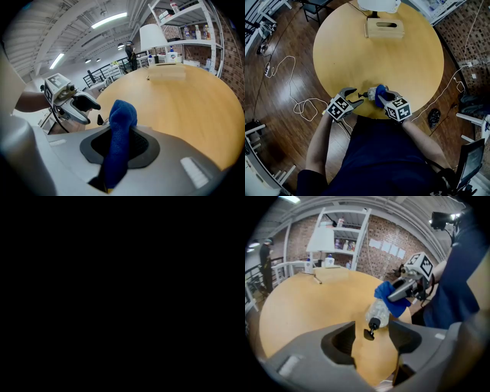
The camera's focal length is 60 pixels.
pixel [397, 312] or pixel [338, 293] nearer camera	Pixel [397, 312].
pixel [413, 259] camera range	147 millimetres.
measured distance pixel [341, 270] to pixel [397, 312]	436 millimetres.
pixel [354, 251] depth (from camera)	843 millimetres.
